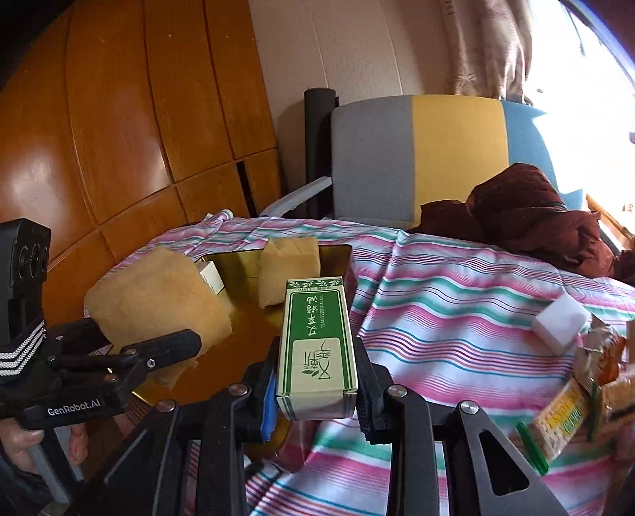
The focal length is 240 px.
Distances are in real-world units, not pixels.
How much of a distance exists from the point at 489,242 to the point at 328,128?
38.24 inches

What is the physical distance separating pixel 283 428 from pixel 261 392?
0.248ft

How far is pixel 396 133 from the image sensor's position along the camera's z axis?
31.51 inches

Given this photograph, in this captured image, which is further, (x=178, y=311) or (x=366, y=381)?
(x=178, y=311)

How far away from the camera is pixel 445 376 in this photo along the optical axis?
190 mm

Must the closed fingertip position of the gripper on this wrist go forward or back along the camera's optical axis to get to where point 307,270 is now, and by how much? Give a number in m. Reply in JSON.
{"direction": "forward", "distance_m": 0.169}

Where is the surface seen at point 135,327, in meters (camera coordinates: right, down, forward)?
(-0.109, 0.029, 0.116)

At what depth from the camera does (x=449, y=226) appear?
45.3cm

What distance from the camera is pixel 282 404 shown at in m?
0.085

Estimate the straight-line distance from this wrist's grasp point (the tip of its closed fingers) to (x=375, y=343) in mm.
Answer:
121

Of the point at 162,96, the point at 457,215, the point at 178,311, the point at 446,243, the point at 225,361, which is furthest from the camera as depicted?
the point at 162,96

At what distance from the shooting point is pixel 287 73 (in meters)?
1.038

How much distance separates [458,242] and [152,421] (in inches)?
18.42

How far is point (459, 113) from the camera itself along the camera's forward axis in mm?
636

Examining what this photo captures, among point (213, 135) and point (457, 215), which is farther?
point (213, 135)

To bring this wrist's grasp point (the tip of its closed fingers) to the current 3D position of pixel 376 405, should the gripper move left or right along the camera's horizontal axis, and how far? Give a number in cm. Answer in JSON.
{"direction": "right", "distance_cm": 1.9}

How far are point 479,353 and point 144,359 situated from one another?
0.937 feet

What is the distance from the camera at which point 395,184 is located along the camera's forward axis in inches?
34.87

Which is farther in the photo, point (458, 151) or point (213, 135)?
point (213, 135)

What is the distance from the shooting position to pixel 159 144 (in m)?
0.748

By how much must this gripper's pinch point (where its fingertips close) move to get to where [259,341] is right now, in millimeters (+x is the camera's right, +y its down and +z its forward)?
(-70, 38, 153)

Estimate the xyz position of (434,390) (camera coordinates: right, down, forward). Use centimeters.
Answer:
(10.5, 9.9, 18.3)

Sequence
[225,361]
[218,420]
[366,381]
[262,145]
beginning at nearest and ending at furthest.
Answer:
[218,420] → [366,381] → [225,361] → [262,145]

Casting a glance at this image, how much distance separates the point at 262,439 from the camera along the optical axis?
0.210ft

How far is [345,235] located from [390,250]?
10.0 centimetres

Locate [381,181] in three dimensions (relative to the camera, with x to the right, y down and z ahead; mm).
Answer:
(265, -395, 911)

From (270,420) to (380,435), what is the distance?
3.7 cm
